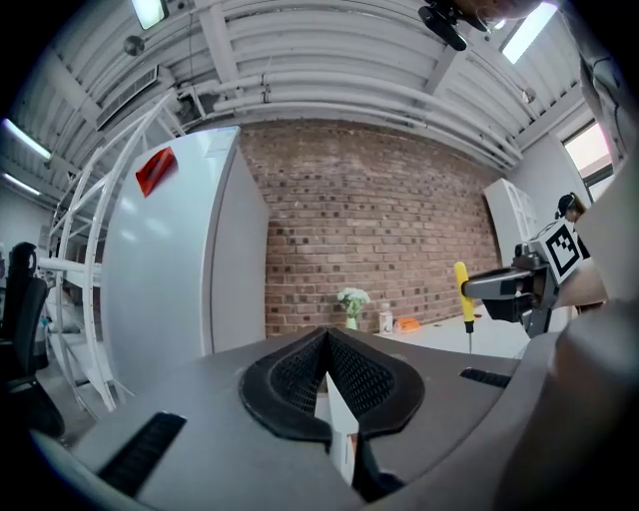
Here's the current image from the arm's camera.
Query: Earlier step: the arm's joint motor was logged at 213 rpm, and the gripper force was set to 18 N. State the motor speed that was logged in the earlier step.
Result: The motor speed was logged at 213 rpm.
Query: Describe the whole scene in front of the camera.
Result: A wide-angle view from a gripper shows its black textured fingers in front of a brick wall, with a tall white cabinet-like object bearing a red item on the left. On the right, another robotic gripper holds a yellow-handled screwdriver near a white surface. White flowers, a small white container and an orange object sit near the wall under a white beamed ceiling.
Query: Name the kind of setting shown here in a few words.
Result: An indoor workspace with a brick wall
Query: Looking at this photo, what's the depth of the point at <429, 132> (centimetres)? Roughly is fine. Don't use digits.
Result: one hundred sixteen centimetres
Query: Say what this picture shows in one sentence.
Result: A robot's wrist view of a brick-walled room shows black gripper fingers in the foreground and another gripper holding a yellow-handled screwdriver on the right.
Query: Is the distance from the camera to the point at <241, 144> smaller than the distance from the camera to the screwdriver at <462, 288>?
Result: no
